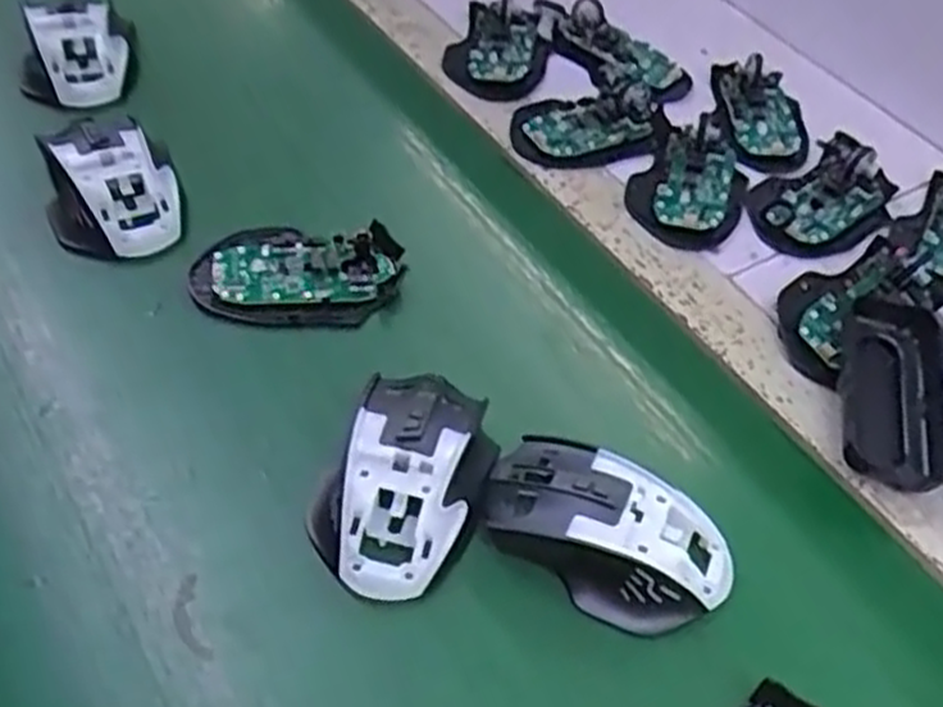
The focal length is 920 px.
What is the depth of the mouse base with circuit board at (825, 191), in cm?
62.2
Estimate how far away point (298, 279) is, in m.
0.510
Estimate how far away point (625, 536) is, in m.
0.403
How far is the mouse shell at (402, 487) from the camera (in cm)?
42.4
